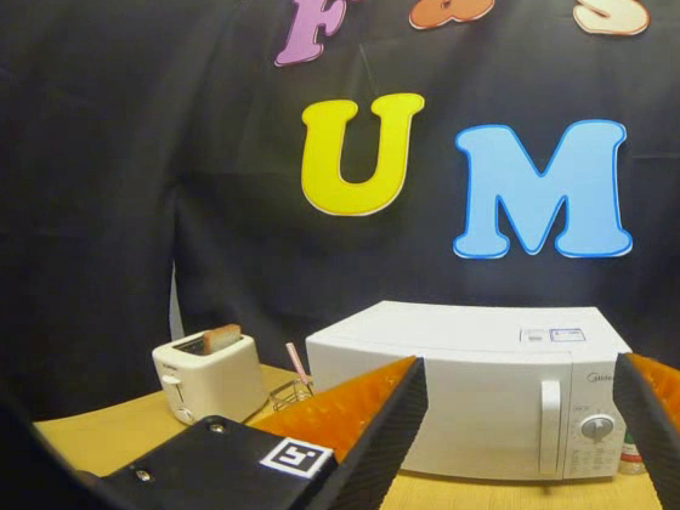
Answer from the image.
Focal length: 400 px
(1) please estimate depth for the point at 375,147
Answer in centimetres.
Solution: 84.2
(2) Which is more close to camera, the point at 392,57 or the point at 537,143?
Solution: point at 537,143
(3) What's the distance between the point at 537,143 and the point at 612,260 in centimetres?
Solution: 30.3
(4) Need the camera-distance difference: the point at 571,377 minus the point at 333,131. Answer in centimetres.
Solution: -54.3
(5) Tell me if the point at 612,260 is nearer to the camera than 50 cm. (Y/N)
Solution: N
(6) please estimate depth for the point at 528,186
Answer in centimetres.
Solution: 67.3
